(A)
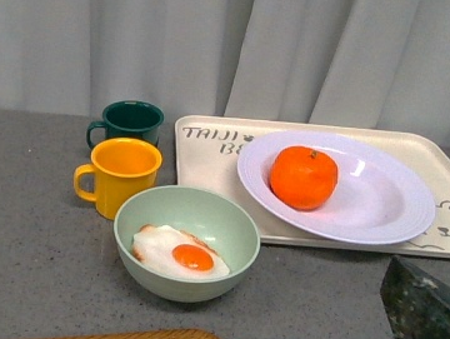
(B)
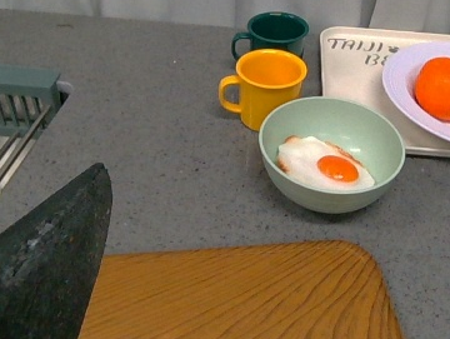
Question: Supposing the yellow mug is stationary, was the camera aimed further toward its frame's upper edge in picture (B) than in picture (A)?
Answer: No

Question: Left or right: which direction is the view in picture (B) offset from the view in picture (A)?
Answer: Left

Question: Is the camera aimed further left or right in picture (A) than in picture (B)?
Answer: Right

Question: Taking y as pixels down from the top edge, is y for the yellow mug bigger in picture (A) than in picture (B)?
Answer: Yes

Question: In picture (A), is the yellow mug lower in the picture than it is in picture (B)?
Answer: Yes

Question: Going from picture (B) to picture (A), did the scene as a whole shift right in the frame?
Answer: No

